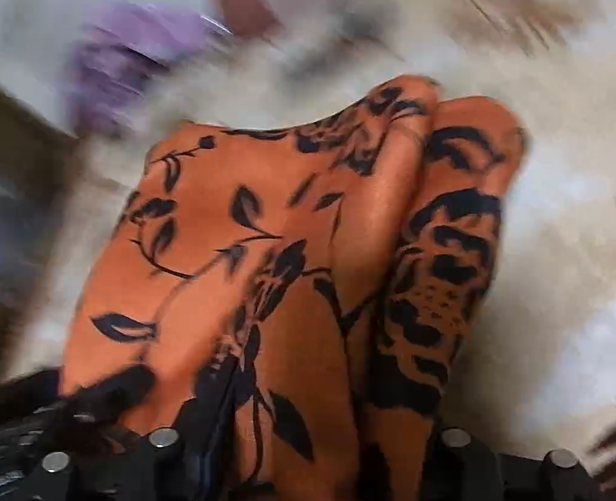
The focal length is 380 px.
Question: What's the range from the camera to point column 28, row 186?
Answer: 924 mm

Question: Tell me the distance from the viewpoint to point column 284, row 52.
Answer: 374 mm

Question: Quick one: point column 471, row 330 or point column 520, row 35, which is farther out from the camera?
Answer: Point column 520, row 35

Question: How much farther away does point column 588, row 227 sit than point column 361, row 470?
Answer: 49 mm

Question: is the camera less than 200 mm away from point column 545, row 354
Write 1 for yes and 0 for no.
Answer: 1

